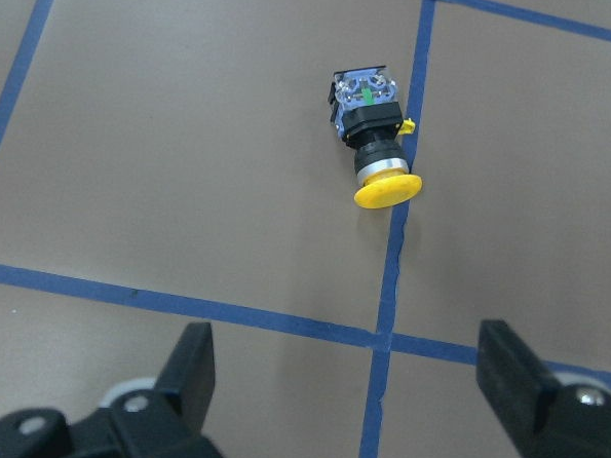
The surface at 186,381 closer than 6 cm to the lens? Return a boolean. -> false
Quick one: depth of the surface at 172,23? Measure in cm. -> I'd estimate 30.2 cm.
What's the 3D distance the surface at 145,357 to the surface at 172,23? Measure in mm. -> It comes to 203 mm.
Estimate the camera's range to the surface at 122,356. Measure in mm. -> That's 252 mm.
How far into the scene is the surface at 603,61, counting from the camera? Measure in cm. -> Somewhere near 32.8 cm.
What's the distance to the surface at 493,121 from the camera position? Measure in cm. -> Depth: 30.8 cm.
